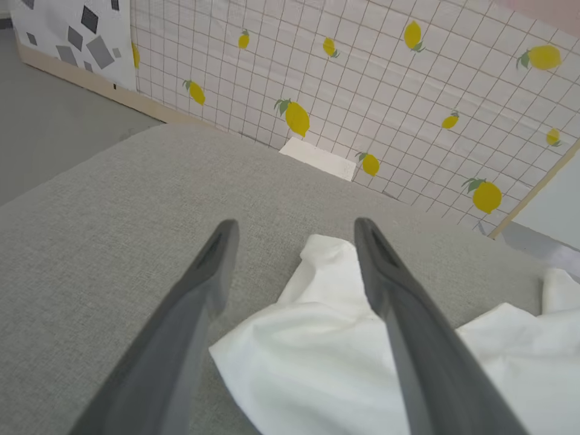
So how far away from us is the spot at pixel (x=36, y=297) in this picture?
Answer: 18.8 cm
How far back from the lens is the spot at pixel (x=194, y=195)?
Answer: 29.7 cm
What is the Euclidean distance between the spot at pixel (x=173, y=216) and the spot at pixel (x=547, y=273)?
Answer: 41.0 cm
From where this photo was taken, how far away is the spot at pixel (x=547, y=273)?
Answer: 33.8 cm
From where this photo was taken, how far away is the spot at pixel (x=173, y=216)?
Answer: 26.9 cm
